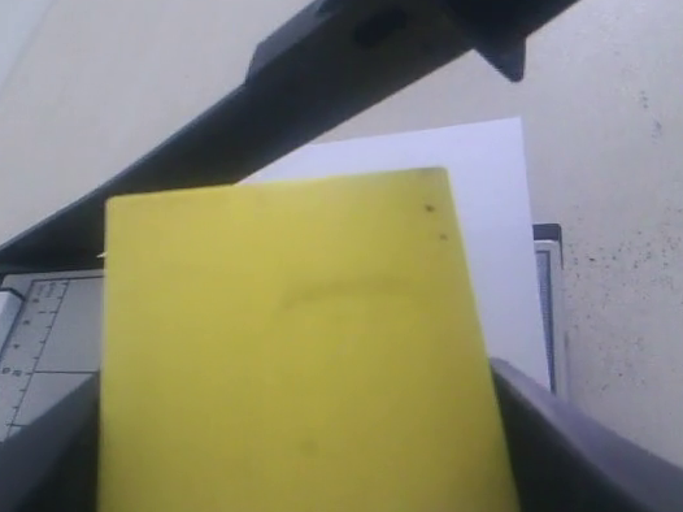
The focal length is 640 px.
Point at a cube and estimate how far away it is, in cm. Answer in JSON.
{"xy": [300, 371], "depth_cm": 10.3}
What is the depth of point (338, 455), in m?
0.099
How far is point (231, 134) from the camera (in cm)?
18.3
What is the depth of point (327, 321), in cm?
10.6
